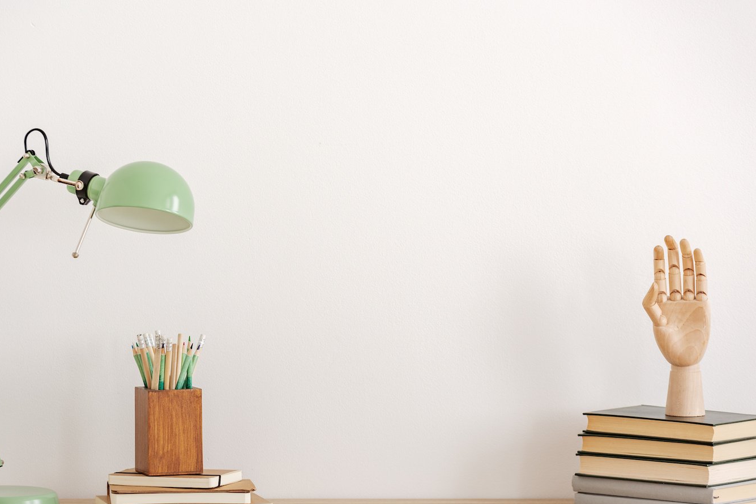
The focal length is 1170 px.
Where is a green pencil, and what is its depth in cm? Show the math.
Position in the image: (195, 362)
Opposite edges: (187, 388), (202, 334)
Apparent size = sqrt((202 - 187)^2 + (388 - 334)^2) = 56 px
Real size: about 7.0 cm
Depth = focal length * real size / apparent size = 1170 * 7.0 / 56 = 146.2 cm
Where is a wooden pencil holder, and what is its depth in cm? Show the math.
Position in the image: (168, 431)
Opposite edges: (166, 389), (169, 474)
Apparent size = sqrt((169 - 166)^2 + (474 - 389)^2) = 85 px
Real size: about 10.3 cm
Depth = focal length * real size / apparent size = 1170 * 10.3 / 85 = 141.8 cm
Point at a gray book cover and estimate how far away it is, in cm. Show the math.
Position in the image: (644, 490)
Opposite edges: (572, 483), (713, 496)
Apparent size = sqrt((713 - 572)^2 + (496 - 483)^2) = 142 px
Real size: about 17.3 cm
Depth = focal length * real size / apparent size = 1170 * 17.3 / 142 = 142.5 cm
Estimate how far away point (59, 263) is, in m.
1.56
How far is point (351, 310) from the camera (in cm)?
158.7
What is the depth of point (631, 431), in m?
1.46
